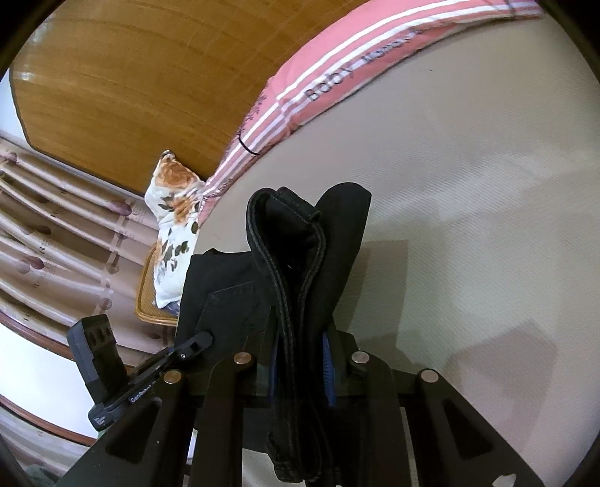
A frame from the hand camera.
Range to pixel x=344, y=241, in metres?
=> 0.121 metres
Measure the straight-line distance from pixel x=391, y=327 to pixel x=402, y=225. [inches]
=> 3.3 inches
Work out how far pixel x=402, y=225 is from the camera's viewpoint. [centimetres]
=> 17.7 centimetres
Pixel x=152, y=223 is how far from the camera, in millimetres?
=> 1017 millimetres
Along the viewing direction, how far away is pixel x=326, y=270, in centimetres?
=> 11.3 centimetres
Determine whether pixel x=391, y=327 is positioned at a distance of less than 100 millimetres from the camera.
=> No
